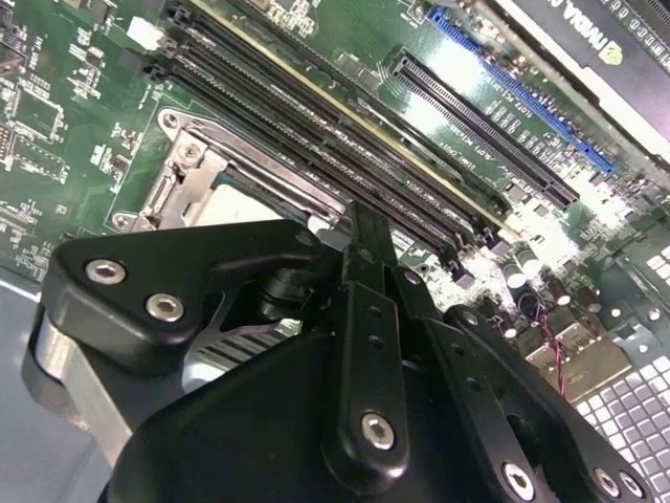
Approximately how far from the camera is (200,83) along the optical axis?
15.2 centimetres

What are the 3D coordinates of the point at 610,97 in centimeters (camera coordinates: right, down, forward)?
(5.8, -3.1, 8.5)

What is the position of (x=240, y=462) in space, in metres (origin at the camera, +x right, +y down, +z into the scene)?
(-0.013, 0.030, 0.058)

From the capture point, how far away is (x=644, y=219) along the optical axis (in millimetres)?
178

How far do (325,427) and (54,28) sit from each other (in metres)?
0.167

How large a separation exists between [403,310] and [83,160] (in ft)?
0.493

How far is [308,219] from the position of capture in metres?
0.179

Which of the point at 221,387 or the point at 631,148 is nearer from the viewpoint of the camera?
the point at 221,387

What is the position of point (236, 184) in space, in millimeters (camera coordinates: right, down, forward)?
(-40, -26, 171)

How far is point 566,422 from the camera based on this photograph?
9.0cm

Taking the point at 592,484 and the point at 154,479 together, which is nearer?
the point at 154,479

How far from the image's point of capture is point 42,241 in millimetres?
199

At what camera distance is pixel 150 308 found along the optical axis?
71 millimetres

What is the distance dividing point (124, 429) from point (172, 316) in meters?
0.019

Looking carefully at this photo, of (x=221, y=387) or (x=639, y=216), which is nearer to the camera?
(x=221, y=387)

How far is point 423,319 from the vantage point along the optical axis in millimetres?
106

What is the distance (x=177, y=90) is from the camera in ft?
0.517

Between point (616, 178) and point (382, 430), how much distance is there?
0.161 metres

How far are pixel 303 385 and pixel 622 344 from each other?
0.562 ft

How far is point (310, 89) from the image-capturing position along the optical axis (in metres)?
0.153

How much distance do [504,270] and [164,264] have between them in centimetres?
16.1

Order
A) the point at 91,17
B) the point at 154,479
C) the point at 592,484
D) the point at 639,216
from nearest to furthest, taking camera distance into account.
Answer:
the point at 154,479
the point at 592,484
the point at 91,17
the point at 639,216

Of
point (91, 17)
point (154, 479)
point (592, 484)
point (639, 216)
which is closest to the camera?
point (154, 479)
